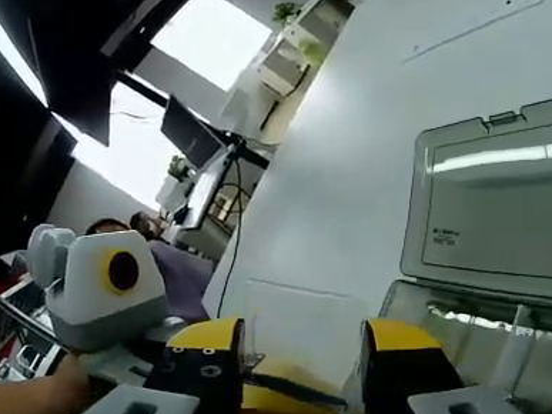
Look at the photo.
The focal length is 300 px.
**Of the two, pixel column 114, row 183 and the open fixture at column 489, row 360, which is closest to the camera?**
The open fixture at column 489, row 360 is nearer.

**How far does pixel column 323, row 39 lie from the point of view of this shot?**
The camera is 325.0 centimeters from pixel column 323, row 39.

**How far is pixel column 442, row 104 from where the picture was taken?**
Its depth is about 32.0 centimeters.

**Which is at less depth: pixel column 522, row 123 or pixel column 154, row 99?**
Closer: pixel column 522, row 123

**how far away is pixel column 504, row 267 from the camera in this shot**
It's 14.5 centimeters away.

